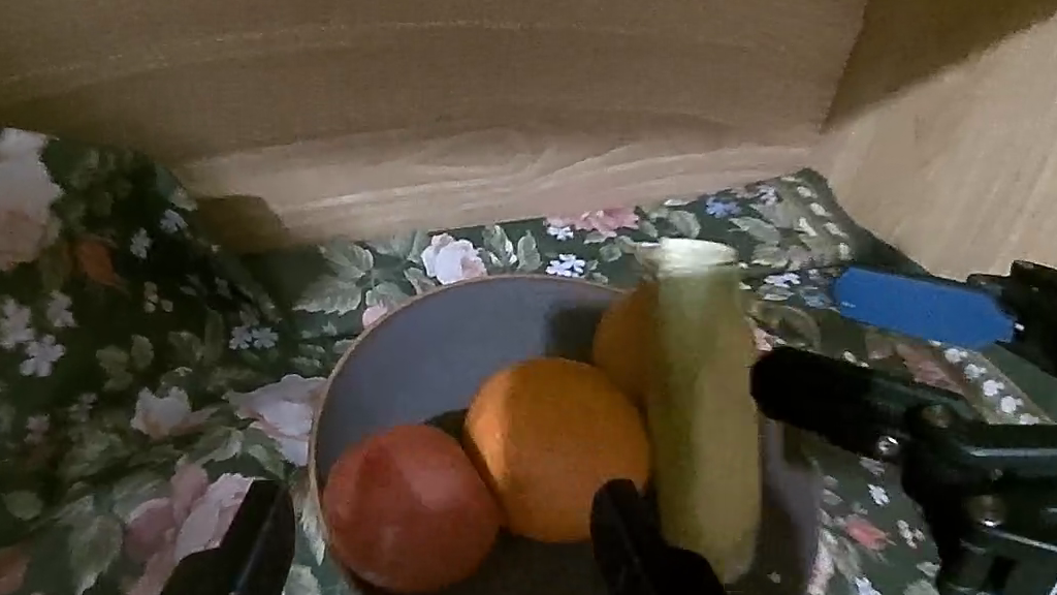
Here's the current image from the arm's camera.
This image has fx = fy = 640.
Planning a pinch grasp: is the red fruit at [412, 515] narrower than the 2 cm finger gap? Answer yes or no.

No.

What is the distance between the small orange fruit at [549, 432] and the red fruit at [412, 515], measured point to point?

About 4.9 cm.

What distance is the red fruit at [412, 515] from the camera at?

About 16.4 cm.

